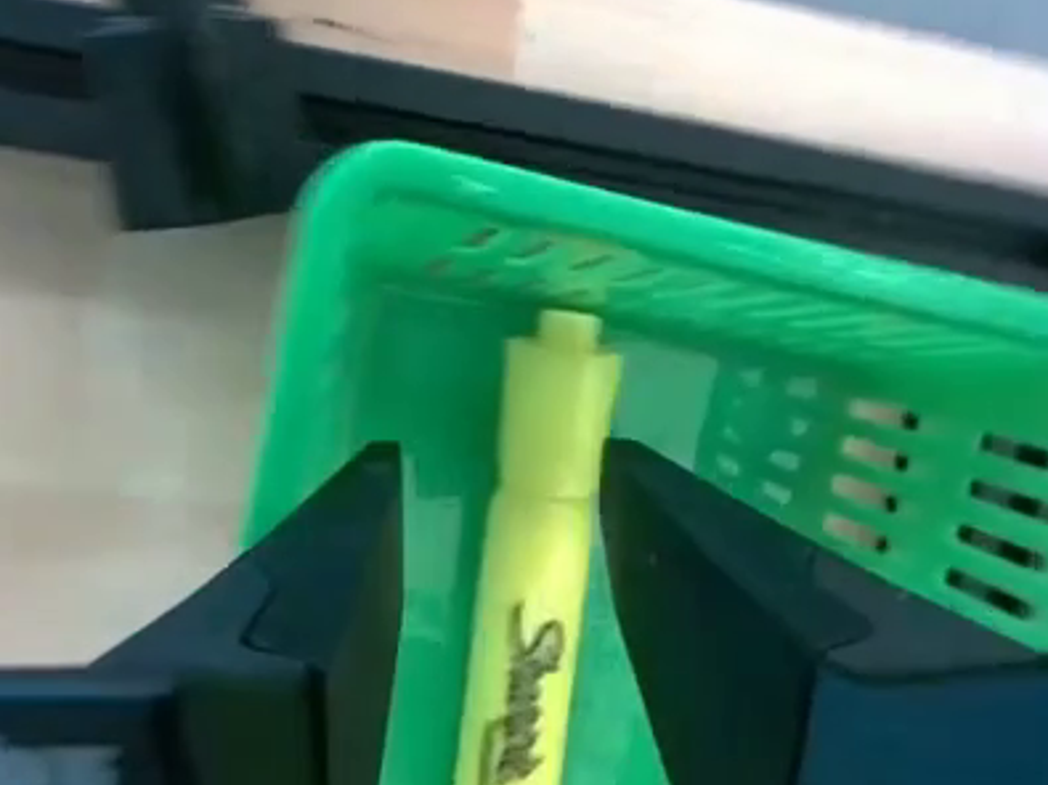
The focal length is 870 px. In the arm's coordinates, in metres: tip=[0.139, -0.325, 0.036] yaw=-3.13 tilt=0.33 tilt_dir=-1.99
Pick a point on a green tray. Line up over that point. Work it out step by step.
Green tray: at (386, 322)
Where the gripper would land: (496, 464)
Error right in the image ≈ -0.014 m
Error up in the image ≈ 0.019 m
Image right, in the arm's axes = (cos(yaw), sin(yaw)) = (cos(-3.13), sin(-3.13)) = (-1.000, -0.012)
Image up, in the arm's axes = (-sin(yaw), cos(yaw)) = (0.012, -1.000)
Move = error right · image right + error up · image up = -0.014 · (-1.000, -0.012) + 0.019 · (0.012, -1.000) = (0.014, -0.019) m
Target = tip + move = (0.139, -0.325) + (0.014, -0.019) = (0.153, -0.344) m
Length of the move = √(0.014² + (-0.019)²) = 0.024 m
Already lined up (within 0.02 m)? 0.024 ≥ 0.02, so no
